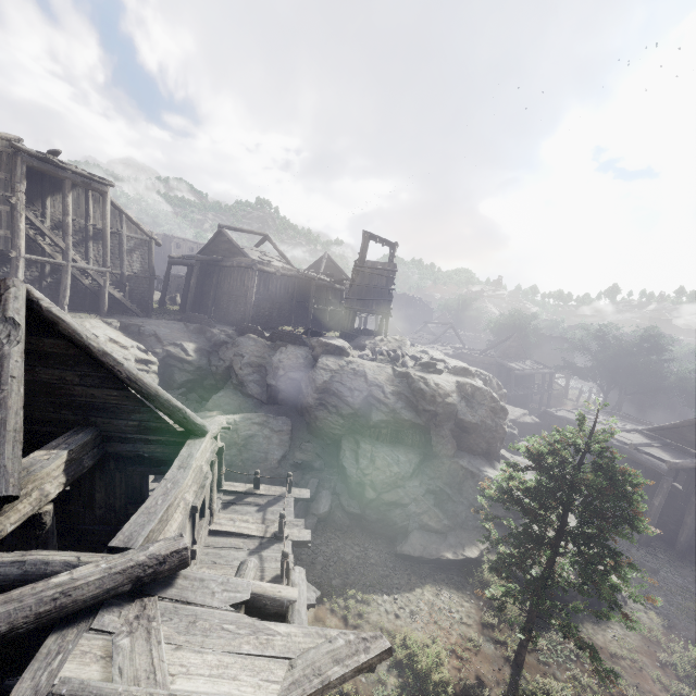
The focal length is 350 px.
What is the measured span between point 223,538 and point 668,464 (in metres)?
21.4

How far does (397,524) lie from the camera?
1484 cm

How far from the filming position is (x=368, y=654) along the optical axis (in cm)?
403

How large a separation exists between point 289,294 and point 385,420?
18.8m

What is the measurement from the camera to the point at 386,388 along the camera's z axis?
58.5ft

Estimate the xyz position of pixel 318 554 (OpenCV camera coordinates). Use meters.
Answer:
(-1.13, 7.81, 13.19)

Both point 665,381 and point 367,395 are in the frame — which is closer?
point 367,395

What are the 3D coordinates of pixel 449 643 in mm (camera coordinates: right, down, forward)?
(3141, 9121, 10750)

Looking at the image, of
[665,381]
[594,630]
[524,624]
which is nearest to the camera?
[524,624]

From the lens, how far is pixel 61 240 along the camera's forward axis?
2039cm

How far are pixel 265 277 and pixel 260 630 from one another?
27.9m

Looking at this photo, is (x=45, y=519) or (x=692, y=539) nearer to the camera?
(x=45, y=519)

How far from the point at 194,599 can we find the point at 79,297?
26.2m

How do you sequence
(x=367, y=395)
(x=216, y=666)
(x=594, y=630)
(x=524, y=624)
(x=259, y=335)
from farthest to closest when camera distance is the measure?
(x=259, y=335) → (x=367, y=395) → (x=594, y=630) → (x=524, y=624) → (x=216, y=666)

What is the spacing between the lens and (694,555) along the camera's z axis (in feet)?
58.2

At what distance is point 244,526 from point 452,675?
7.21 m

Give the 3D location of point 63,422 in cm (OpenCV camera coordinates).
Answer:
(-674, 176, 824)

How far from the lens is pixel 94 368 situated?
26.8ft

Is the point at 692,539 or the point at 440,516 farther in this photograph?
the point at 692,539

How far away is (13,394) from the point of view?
20.4 feet

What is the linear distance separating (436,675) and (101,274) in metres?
26.5

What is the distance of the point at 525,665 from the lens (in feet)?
34.6

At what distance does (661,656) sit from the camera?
38.0 feet
